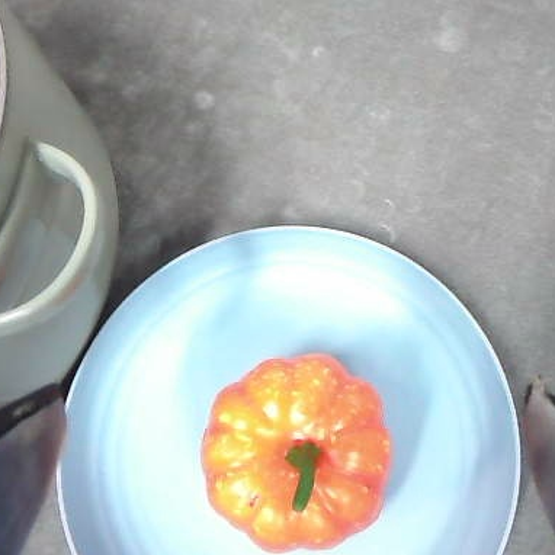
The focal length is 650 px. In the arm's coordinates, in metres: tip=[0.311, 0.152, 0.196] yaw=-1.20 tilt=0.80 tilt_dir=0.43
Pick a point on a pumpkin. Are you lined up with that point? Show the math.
Pumpkin: pixel (298, 449)
Spot straight below the gripper: (309, 479)
Error right in the image ≈ -0.005 m
Error up in the image ≈ 0.010 m
Image right, in the arm's axes = (cos(yaw), sin(yaw)) = (cos(-1.20), sin(-1.20)) = (0.362, -0.932)
Image up, in the arm's axes = (-sin(yaw), cos(yaw)) = (0.932, 0.362)
Move = error right × image right + error up × image up = -0.005 × (0.362, -0.932) + 0.010 × (0.932, 0.362) = (0.008, 0.008) m
New position = tip + move = (0.311, 0.152) + (0.008, 0.008) = (0.319, 0.160) m
Distance to move = √(0.008² + 0.008²) = 0.011 m
Lined up (within 0.02 m)? 0.011 < 0.02, so yes
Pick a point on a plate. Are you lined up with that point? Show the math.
Plate: pixel (430, 350)
Spot straight below the gripper: (309, 479)
Error right in the image ≈ 0.056 m
Error up in the image ≈ 0.065 m
Image right, in the arm's axes = (cos(yaw), sin(yaw)) = (cos(-1.20), sin(-1.20)) = (0.362, -0.932)
Image up, in the arm's axes = (-sin(yaw), cos(yaw)) = (0.932, 0.362)
Move = error right × image right + error up × image up = 0.056 × (0.362, -0.932) + 0.065 × (0.932, 0.362) = (0.081, -0.029) m
New position = tip + move = (0.311, 0.152) + (0.081, -0.029) = (0.392, 0.123) m
Distance to move = √(0.081² + (-0.029)²) = 0.086 m
Lined up (within 0.02 m)? 0.086 ≥ 0.02, so no
